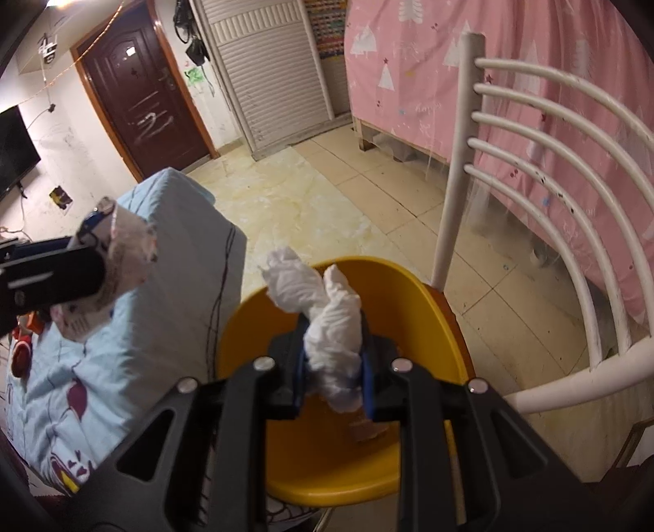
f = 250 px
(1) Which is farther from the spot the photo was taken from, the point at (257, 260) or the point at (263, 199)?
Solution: point at (263, 199)
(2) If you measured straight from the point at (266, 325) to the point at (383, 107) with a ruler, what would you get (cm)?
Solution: 130.6
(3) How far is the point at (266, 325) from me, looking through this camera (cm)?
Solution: 27.4
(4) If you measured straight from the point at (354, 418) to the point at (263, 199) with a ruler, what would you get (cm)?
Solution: 140.6
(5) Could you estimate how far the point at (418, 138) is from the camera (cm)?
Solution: 107.7
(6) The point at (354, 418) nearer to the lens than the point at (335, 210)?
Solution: Yes
